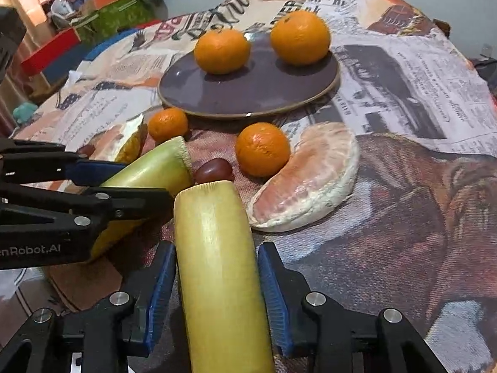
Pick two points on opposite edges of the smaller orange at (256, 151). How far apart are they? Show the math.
Actual size ≈ 3.6 cm
Edge pixels: (236, 156), (289, 143)
Apparent size = √((289 − 236)² + (156 − 143)²) = 55 px
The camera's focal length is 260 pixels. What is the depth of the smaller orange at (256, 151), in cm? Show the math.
Depth = focal length × actual size ÷ apparent size = 260 × 3.6 ÷ 55 = 17.0 cm
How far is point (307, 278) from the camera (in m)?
0.123
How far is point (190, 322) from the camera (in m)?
0.096
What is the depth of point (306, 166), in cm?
15.1
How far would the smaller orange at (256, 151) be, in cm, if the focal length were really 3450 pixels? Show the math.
Depth = focal length × actual size ÷ apparent size = 3450 × 3.6 ÷ 55 = 225.8 cm
